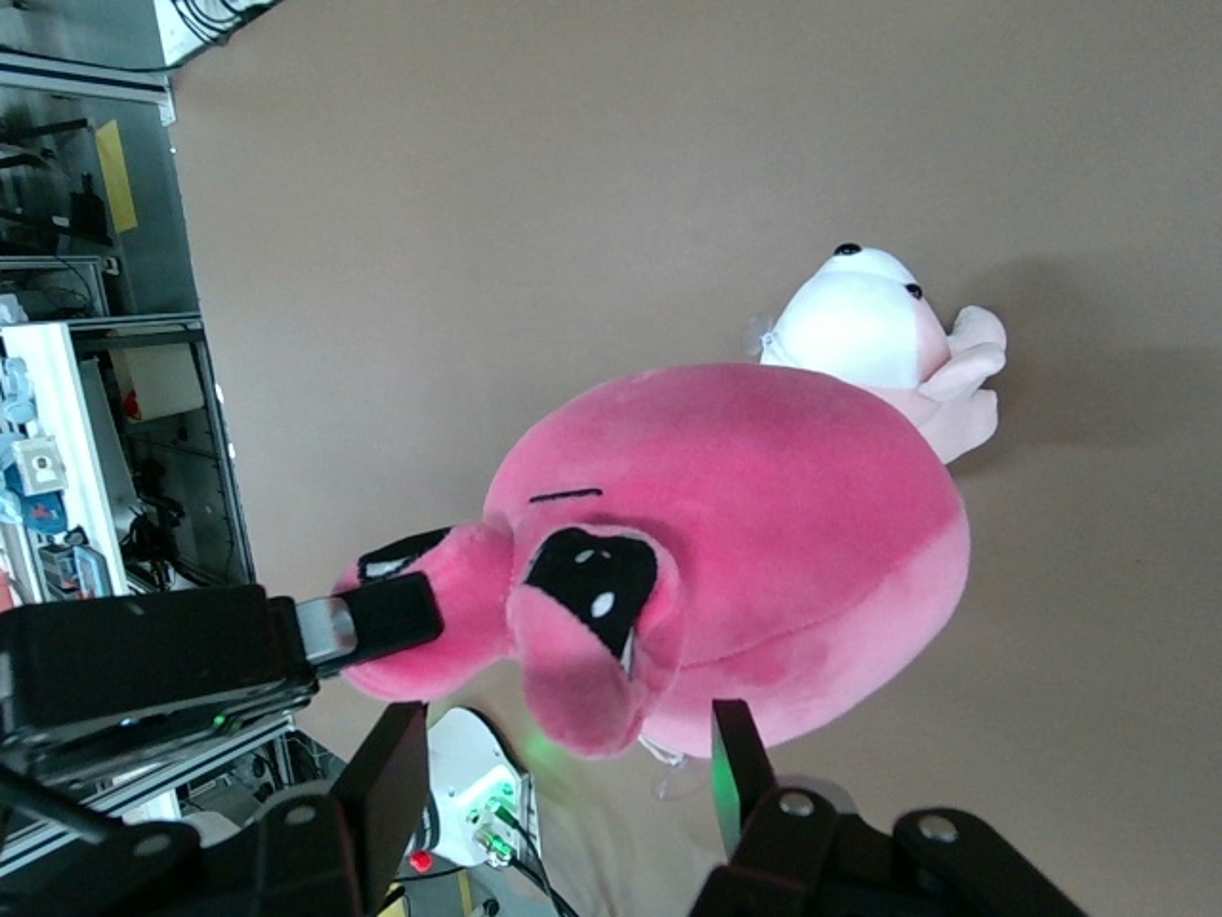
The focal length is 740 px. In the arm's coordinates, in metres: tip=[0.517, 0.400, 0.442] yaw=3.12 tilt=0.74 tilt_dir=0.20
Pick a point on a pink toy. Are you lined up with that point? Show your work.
Pink toy: pixel (739, 530)
Spot straight below the gripper: (727, 624)
Gap right in the picture ≈ -0.005 m
Gap up in the picture ≈ 0.023 m
Picture right, in the arm's axes = (cos(yaw), sin(yaw)) = (cos(3.12), sin(3.12)) = (-1.000, 0.022)
Picture up, in the arm's axes = (-sin(yaw), cos(yaw)) = (-0.022, -1.000)
Move = gap right * picture right + gap up * picture up = -0.005 * (-1.000, 0.022) + 0.023 * (-0.022, -1.000) = (0.004, -0.023) m
Target = tip + move = (0.517, 0.400) + (0.004, -0.023) = (0.521, 0.377) m
Length of the move = sqrt(0.004^2 + (-0.023)^2) = 0.023 m
Lined up (within 0.02 m)? 0.023 >= 0.02, so no
